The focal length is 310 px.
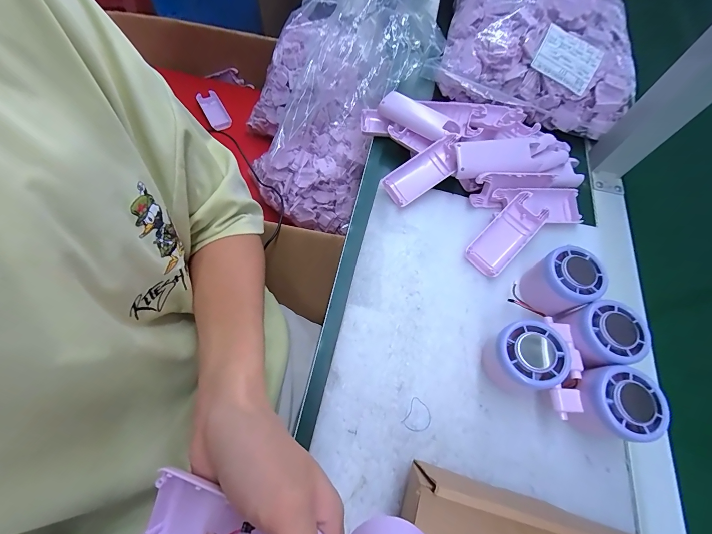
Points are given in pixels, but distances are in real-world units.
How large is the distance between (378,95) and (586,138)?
0.967ft

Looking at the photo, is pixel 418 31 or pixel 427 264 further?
pixel 418 31

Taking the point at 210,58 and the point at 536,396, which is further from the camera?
the point at 210,58

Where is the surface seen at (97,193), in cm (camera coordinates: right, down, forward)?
(-14.2, -4.0, 17.3)

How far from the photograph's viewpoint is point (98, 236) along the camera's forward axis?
176 millimetres

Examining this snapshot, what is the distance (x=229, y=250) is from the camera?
0.292 meters

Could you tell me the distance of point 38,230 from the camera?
148 mm

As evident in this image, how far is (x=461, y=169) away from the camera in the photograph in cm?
35.3

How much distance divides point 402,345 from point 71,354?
245 millimetres

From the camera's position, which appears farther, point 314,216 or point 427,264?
point 314,216

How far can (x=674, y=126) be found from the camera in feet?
1.159

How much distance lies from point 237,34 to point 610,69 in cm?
66.0

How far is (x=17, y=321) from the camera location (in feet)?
0.472

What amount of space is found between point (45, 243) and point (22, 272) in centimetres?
1.6

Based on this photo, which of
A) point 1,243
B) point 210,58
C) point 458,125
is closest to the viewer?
point 1,243

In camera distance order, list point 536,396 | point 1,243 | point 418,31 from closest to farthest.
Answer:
point 1,243 < point 536,396 < point 418,31

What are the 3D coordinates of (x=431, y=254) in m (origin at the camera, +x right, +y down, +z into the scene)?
(0.085, -0.014, 0.351)

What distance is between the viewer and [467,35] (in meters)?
0.428

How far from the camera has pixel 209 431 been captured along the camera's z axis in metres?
0.177

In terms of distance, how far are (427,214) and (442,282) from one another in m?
0.088

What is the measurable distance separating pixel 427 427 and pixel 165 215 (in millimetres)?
276

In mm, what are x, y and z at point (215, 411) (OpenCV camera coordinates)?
(-81, 84, 182)

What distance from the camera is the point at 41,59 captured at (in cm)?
15.0
